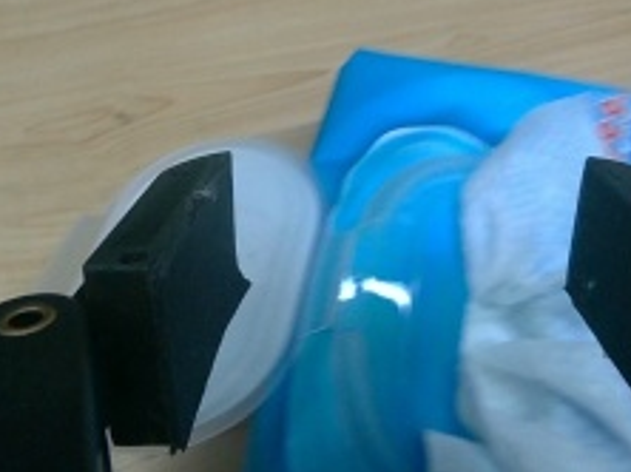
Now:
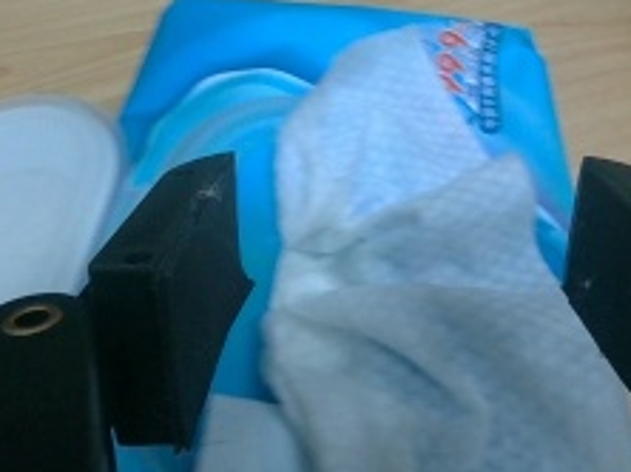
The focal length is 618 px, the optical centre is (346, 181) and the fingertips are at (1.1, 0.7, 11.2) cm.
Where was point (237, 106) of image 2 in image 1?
[424, 162]
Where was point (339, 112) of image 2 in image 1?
[517, 174]
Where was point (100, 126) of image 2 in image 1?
[294, 170]
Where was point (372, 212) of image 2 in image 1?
[547, 270]
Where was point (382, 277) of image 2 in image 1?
[559, 332]
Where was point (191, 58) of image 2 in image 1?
[373, 112]
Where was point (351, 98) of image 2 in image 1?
[526, 161]
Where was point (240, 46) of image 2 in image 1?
[417, 104]
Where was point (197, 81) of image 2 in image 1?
[380, 134]
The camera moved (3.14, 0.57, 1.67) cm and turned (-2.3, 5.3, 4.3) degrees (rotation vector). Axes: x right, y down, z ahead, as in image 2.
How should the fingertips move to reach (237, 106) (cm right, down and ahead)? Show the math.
In image 1: (424, 162)
Lens distortion: small
Corrected for the turn = (424, 162) rotated by (2.3, -5.3, -4.3) degrees = (364, 134)
Disparity in x = 364 − 237 = 127 px
Pixels from centre = 364 − 346 = 18 px
Depth = (focal length × move right − pixels from centre × move ahead) / disparity = (618 × 3.14 − 18 × 1.67) / 127 = (1940.52 − 30.06) / 127 = 1910.46 / 127 = 15.0 cm
Right of the camera = (x − centre x) × depth / focal length = (237 − 346) × 15.0 / 618 = -2.6 cm
Down from the camera = (y − centre y) × depth / focal length = (106 − 181) × 15.0 / 618 = -1.8 cm
From the fingertips = (right, down, depth) − fingertips = (-2.6, -1.8, 15.0) − (1.1, 0.7, 11.2) = (-3.7, -2.5, 3.8) cm
Between the fingers? no
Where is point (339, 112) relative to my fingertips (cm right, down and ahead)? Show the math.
In image 1: (517, 174)
Lens distortion: small
Corrected for the turn = (517, 174) rotated by (2.3, -5.3, -4.3) degrees = (455, 139)
Disparity in x = 455 − 339 = 116 px
Pixels from centre = 455 − 346 = 109 px
Depth = (focal length × move right − pixels from centre × move ahead) / disparity = (618 × 3.14 − 109 × 1.67) / 116 = (1940.52 − 182.03) / 116 = 1758.49 / 116 = 15.2 cm
Right of the camera = (x − centre x) × depth / focal length = (339 − 346) × 15.2 / 618 = -0.2 cm
Down from the camera = (y − centre y) × depth / focal length = (112 − 181) × 15.2 / 618 = -1.7 cm
From the fingertips = (right, down, depth) − fingertips = (-0.2, -1.7, 15.2) − (1.1, 0.7, 11.2) = (-1.3, -2.4, 4.0) cm
Between the fingers? no
